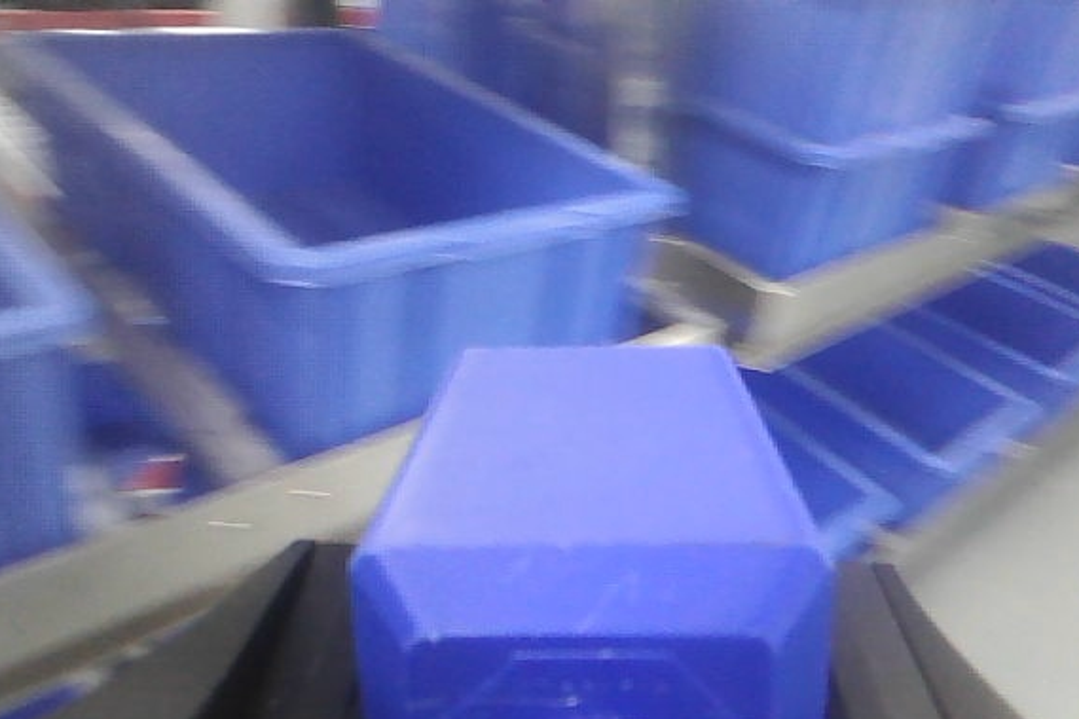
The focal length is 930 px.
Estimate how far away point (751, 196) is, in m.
0.952
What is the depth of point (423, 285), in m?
0.641
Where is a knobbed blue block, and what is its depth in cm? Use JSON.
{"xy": [588, 496], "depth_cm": 9.5}
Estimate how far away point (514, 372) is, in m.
0.129
